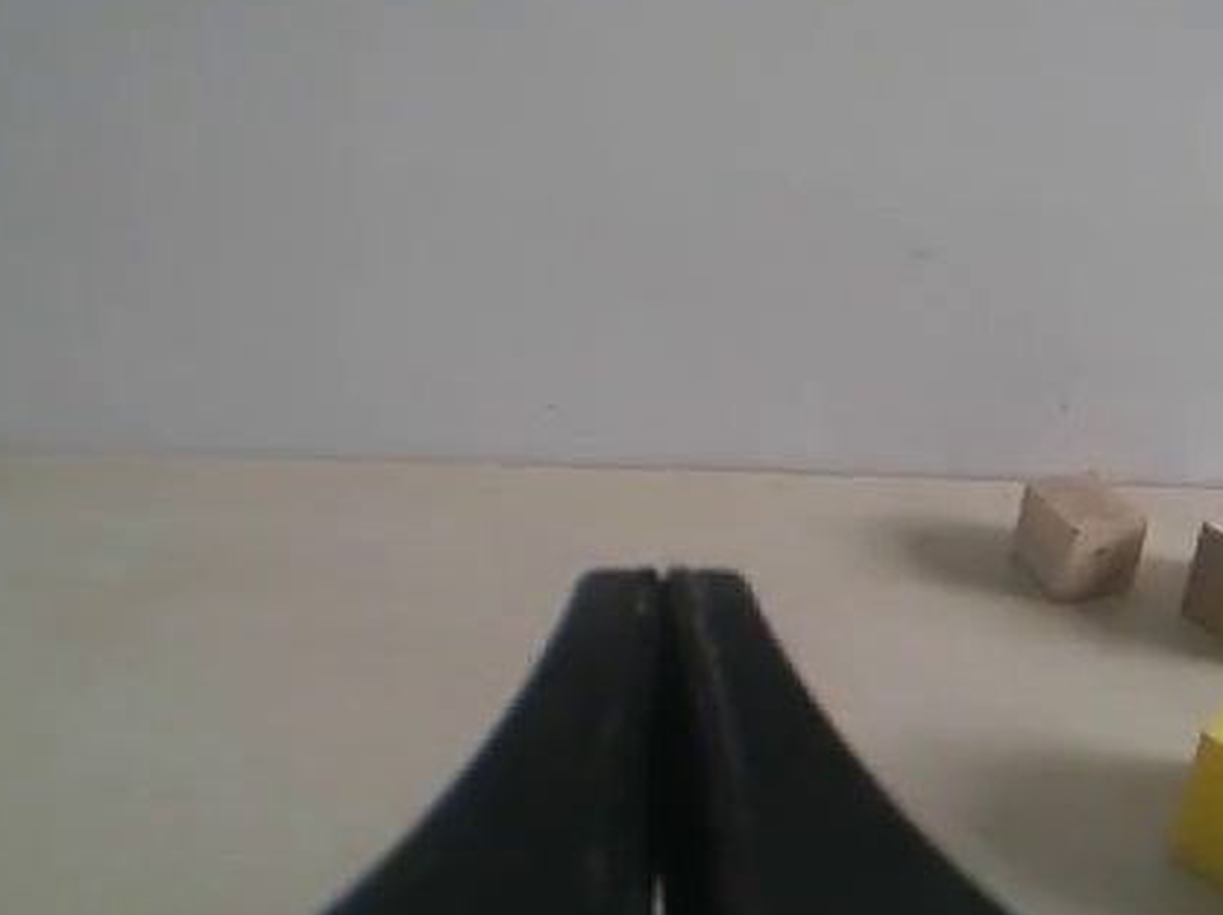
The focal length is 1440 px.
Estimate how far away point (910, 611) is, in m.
0.637
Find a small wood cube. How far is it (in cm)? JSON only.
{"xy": [1080, 526], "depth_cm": 63.3}
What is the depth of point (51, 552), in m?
0.645
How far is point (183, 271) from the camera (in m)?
0.669
